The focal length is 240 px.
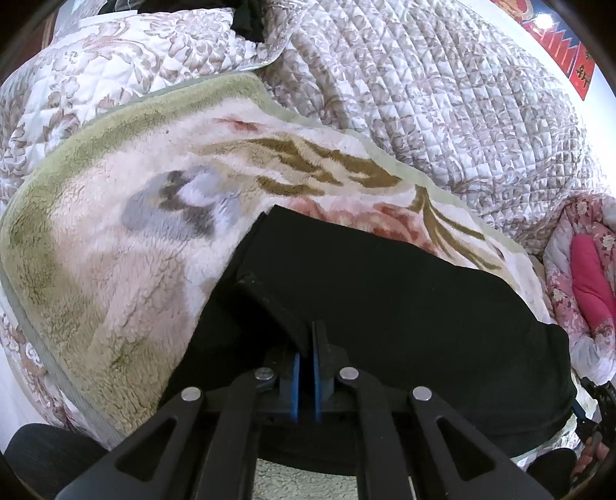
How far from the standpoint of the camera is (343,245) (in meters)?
0.168

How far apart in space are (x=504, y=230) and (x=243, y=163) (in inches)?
23.31

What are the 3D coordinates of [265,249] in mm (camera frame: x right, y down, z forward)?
(-25, -10, 152)

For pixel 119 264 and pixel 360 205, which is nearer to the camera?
pixel 119 264

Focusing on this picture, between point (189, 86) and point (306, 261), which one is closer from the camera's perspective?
point (306, 261)

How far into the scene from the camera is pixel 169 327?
4.09 inches

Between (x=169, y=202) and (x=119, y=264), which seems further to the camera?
(x=169, y=202)

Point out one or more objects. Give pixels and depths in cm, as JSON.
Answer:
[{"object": "fleecy flowered blanket", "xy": [115, 246], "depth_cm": 11.3}, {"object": "quilted beige bedspread", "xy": [443, 96], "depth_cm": 31.4}]

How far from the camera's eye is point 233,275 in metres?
0.138

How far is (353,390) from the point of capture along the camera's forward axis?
0.225 feet

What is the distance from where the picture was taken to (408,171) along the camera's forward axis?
36.1cm

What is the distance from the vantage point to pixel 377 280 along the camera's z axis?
6.11 inches

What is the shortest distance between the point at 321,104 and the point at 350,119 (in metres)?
0.063

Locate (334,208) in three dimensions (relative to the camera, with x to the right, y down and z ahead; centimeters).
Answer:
(3.1, -5.9, 24.4)

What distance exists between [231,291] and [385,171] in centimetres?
31.6

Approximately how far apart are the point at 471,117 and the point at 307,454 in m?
0.562

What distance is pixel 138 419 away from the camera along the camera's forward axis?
7.1cm

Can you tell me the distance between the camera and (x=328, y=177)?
0.253 metres
